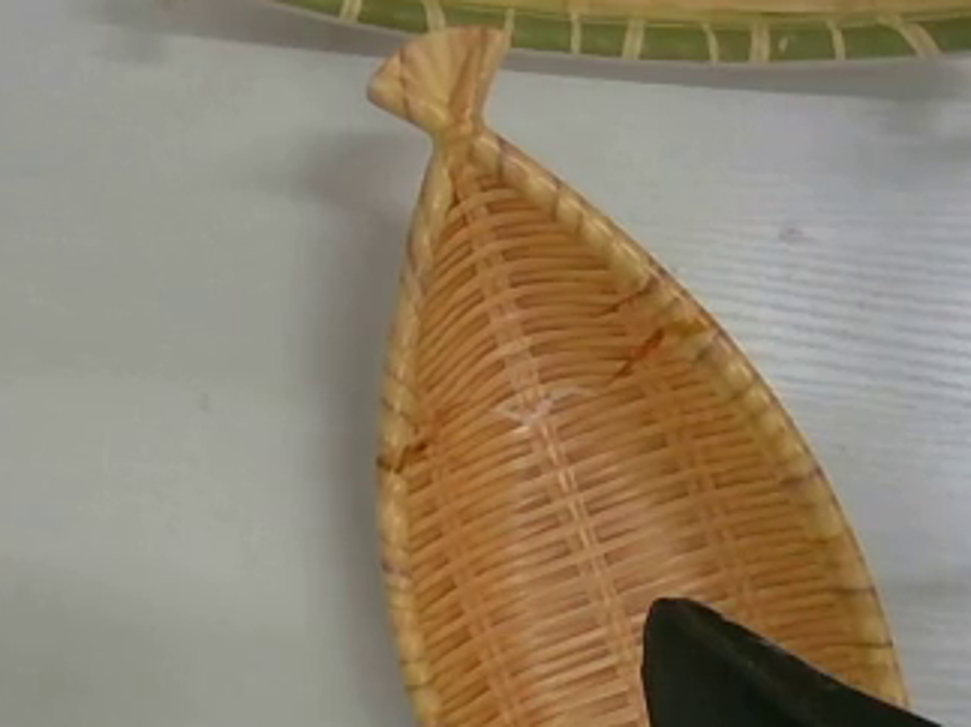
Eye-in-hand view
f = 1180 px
Q: What is the depth value of the orange leaf-shaped woven plate seen at (587,458) in centimeters? Return JSON.
A: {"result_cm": 29.0}
Q: What's the sideways correction so the jaws line up with the orange leaf-shaped woven plate seen at (587,458) in centimeters? Return JSON. Use signs: + is right.
A: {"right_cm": 6.3}
